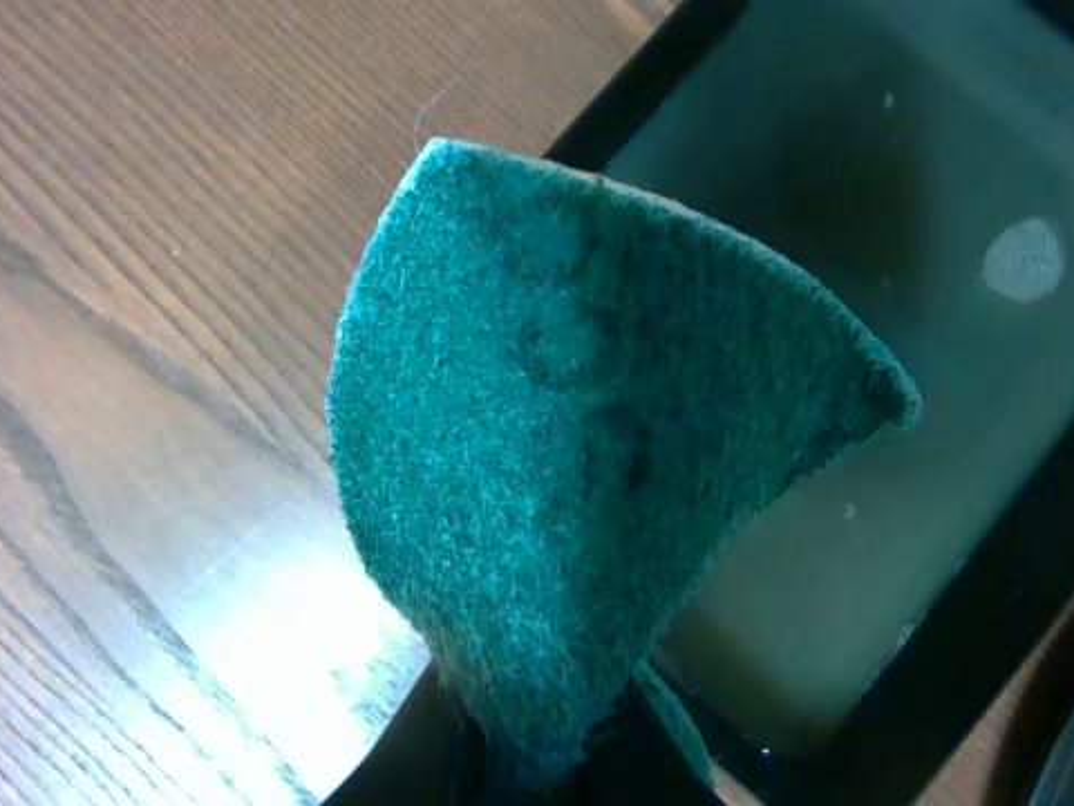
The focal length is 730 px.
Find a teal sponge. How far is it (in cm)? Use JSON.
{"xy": [587, 448], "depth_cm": 7.0}
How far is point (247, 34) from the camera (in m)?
0.243
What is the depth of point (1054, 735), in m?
0.227
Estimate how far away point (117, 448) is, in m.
0.232
